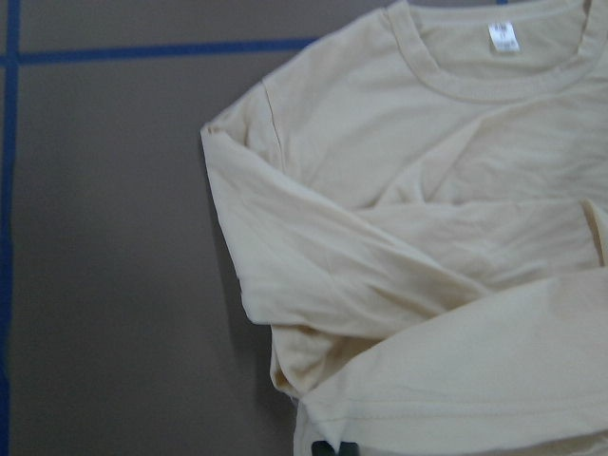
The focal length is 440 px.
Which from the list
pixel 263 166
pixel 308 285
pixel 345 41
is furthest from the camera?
pixel 345 41

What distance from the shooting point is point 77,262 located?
0.323 m

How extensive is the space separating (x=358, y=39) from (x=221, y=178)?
0.515ft

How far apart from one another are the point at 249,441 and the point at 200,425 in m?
0.035

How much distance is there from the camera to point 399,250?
32.7cm

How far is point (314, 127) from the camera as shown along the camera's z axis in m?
0.347

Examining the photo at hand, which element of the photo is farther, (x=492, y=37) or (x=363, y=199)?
(x=492, y=37)

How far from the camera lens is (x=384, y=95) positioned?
0.352m

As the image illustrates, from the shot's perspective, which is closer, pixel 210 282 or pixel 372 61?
pixel 210 282

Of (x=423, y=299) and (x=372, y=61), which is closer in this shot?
(x=423, y=299)

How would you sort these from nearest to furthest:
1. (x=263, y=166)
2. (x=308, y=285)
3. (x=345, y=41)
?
(x=308, y=285) → (x=263, y=166) → (x=345, y=41)

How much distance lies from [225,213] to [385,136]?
137 mm

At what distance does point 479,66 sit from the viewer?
0.358 meters

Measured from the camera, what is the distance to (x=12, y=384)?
308 mm

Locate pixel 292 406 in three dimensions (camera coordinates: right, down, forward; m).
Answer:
(-0.009, 0.123, 0.310)

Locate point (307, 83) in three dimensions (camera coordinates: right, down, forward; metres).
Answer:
(0.002, -0.117, 0.351)

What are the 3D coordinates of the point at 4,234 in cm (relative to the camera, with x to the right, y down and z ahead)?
(-22.2, 0.3, 32.5)

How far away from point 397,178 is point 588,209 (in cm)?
14.9

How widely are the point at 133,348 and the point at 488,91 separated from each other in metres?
0.335

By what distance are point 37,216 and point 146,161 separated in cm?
8.9

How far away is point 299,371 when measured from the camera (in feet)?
1.007

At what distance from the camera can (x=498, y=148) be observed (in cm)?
34.2

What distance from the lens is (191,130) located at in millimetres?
344
